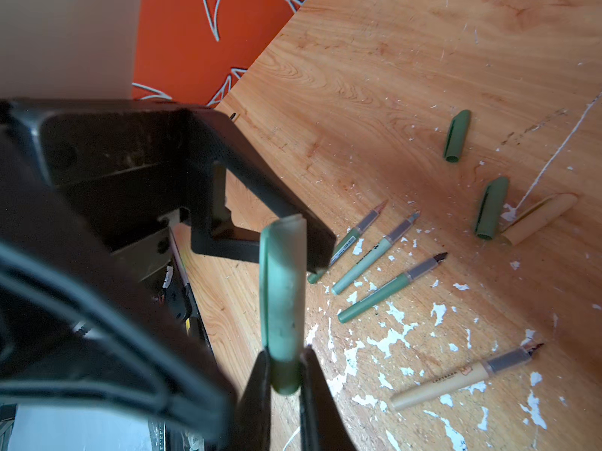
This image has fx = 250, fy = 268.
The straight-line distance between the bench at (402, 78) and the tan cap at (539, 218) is 24 cm.
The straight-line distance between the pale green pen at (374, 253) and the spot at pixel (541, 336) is 14 cm.
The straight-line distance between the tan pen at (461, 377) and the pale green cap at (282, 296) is 22 cm.
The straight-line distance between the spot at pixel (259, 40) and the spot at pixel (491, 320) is 68 cm.
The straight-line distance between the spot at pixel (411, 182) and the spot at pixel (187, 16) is 55 cm.
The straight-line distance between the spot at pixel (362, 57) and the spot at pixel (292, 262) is 44 cm.
